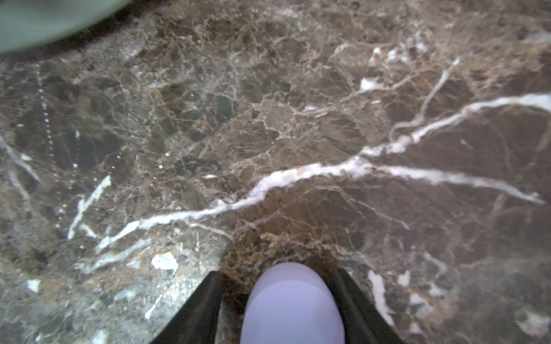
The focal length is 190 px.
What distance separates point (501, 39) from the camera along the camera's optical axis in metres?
0.099

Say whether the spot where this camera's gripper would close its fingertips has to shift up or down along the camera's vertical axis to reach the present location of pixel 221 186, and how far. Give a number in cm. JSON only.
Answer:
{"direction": "up", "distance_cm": 4.4}

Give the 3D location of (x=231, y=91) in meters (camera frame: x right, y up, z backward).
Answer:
(-0.022, 0.040, -0.102)

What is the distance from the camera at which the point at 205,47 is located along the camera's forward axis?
10.4 centimetres

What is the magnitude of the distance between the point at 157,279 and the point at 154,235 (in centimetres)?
2.1

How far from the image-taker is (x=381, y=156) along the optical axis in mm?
99

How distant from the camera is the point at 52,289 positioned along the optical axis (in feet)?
0.336

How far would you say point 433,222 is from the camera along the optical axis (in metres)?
0.097

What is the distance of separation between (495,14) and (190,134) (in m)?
0.169

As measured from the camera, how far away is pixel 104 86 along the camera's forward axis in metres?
0.105

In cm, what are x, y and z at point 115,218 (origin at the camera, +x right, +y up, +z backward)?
(-8.4, -2.3, -10.2)

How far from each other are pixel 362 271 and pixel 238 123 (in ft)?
0.311

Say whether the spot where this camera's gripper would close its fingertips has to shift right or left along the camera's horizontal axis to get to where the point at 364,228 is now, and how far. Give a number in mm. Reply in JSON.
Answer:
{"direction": "right", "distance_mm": 46}

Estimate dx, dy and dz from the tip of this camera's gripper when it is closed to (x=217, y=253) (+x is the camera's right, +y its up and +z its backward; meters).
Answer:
(-0.029, 0.011, -0.005)

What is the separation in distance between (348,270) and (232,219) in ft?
0.209

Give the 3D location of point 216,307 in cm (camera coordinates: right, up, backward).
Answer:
(-2.4, -5.4, -8.3)

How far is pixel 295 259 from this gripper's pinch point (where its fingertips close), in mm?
14

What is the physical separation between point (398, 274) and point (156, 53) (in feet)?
0.546

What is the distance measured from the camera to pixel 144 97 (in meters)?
0.104

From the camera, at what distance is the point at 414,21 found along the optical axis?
101 mm

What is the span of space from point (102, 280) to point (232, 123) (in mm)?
104

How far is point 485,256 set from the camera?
3.77 inches
